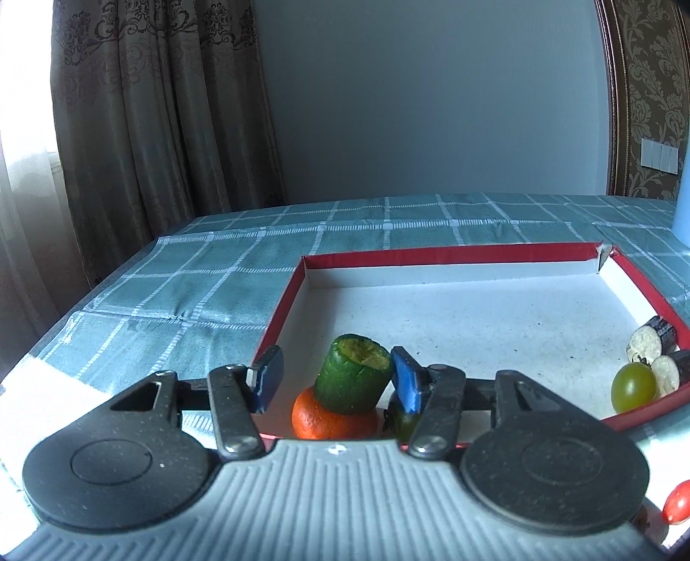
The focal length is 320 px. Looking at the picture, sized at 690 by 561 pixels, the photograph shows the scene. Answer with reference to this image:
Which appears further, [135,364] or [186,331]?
[186,331]

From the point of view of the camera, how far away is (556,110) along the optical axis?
76.8cm

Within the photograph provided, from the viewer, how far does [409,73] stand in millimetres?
919

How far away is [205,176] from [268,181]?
368mm

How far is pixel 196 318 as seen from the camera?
29.1 centimetres

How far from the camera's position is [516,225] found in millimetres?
398

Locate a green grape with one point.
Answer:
(634, 386)

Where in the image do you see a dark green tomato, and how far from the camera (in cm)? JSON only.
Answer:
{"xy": [403, 425], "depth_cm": 13.6}

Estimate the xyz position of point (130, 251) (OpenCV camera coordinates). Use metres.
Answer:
(-0.570, -0.063, 0.752)

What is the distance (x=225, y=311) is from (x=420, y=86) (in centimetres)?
100.2

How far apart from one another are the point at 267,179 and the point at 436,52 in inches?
31.27

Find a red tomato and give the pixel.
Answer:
[677, 503]

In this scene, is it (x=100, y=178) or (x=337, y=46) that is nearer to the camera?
(x=100, y=178)

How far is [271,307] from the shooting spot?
0.963ft

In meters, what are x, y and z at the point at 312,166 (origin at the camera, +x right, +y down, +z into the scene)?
(-0.098, -0.425, 1.214)

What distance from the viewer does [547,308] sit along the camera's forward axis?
234 millimetres

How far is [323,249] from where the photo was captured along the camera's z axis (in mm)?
398

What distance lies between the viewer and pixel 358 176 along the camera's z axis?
3.851ft

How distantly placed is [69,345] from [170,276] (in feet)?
0.545

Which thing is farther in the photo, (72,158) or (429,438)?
(72,158)

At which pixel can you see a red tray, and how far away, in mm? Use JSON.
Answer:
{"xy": [449, 253], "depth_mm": 285}

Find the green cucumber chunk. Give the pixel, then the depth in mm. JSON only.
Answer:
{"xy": [352, 380], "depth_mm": 132}
